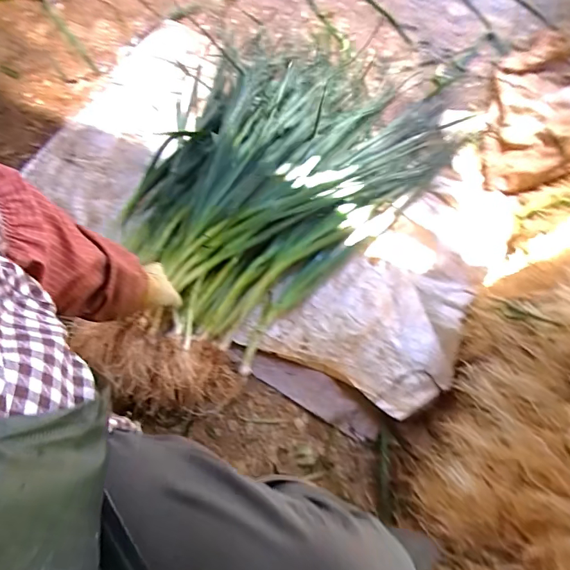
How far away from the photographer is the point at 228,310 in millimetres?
730

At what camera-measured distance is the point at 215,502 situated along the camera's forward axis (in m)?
0.309

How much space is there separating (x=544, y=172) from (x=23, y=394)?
3.049 ft

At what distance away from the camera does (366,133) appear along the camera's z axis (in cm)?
89.6

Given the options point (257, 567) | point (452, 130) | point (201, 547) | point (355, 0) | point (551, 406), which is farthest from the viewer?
point (355, 0)

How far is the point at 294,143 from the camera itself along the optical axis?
0.847m

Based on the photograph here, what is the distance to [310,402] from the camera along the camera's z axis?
735 mm

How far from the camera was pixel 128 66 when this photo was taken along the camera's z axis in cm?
91.1

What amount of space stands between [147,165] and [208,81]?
244 millimetres

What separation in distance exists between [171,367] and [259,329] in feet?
0.533

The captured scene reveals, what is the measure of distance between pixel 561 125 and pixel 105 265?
0.889 metres

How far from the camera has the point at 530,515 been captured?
16.26 inches

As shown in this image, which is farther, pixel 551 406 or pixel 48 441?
pixel 551 406

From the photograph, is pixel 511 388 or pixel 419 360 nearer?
pixel 511 388

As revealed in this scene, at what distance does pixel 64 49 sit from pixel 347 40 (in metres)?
0.627

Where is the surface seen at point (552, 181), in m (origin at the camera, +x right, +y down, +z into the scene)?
(0.520, -0.201, 0.831)

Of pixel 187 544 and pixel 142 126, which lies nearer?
pixel 187 544

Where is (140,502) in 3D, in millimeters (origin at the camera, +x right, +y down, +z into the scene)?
(-111, 167, 329)

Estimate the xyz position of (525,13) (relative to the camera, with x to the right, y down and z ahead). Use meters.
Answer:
(0.611, -0.691, 1.088)

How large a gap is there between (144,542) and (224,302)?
0.440m

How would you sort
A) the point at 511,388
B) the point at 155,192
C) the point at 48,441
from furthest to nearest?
1. the point at 155,192
2. the point at 511,388
3. the point at 48,441

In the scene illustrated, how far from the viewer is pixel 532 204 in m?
0.820

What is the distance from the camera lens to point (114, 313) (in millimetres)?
530
